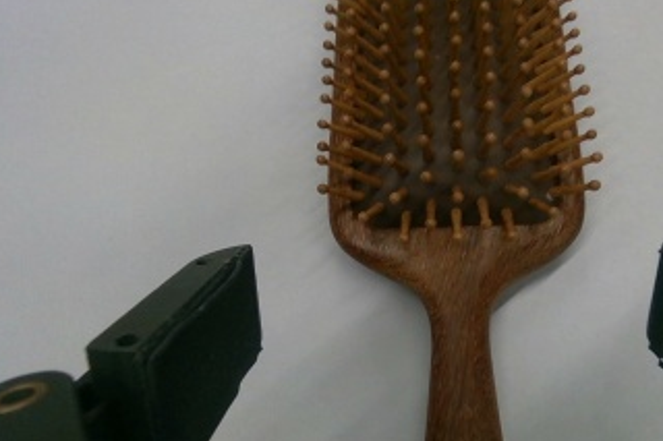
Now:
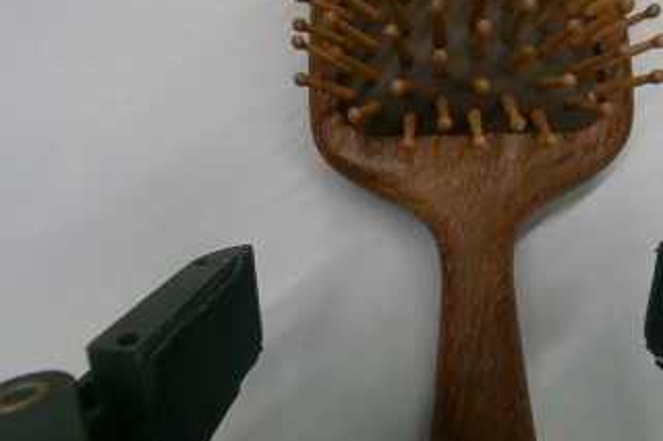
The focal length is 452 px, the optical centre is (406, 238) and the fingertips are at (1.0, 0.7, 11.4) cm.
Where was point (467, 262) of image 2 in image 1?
[451, 329]
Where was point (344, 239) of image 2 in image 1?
[354, 308]
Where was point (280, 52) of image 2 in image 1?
[306, 163]
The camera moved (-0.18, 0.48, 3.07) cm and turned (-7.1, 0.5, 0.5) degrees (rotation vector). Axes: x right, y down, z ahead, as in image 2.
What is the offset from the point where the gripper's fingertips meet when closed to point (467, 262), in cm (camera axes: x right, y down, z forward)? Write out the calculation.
In image 1: (451, 329)
Lens distortion: small
Without the rotation = (451, 329) rotated by (7.1, -0.5, -0.5) degrees = (447, 271)
Shift in x = 447 - 467 = -20 px
Pixels from centre = 447 - 406 = 41 px
Depth = (focal length * move right - pixels from centre * move ahead) / shift = (452 * (-0.18) - 41 * 3.07) / (-20) = (-81.36 - 125.87) / (-20) = -207.23 / (-20) = 10.4 cm
Right of the camera = (x - centre x) * depth / focal length = (467 - 406) * 10.4 / 452 = 1.4 cm
Down from the camera = (y - centre y) * depth / focal length = (262 - 238) * 10.4 / 452 = 0.6 cm
From the fingertips = (right, down, depth) - fingertips = (1.4, 0.6, 10.4) - (1.0, 0.7, 11.4) = (0.4, -0.1, -1.0) cm
Between the fingers? yes
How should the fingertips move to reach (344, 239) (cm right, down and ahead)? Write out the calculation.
In image 1: (354, 308)
Lens distortion: small, but there's too little parallax to triangulate reliably
Depth by eye: about 12.2 cm
Right of the camera = (x - centre x) * depth / focal length = (344 - 406) * 12.2 / 452 = -1.7 cm
Down from the camera = (y - centre y) * depth / focal length = (239 - 238) * 12.2 / 452 = 0.0 cm
From the fingertips = (right, down, depth) - fingertips = (-1.7, 0.0, 12.2) - (1.0, 0.7, 11.4) = (-2.7, -0.7, 0.8) cm
Between the fingers? maybe
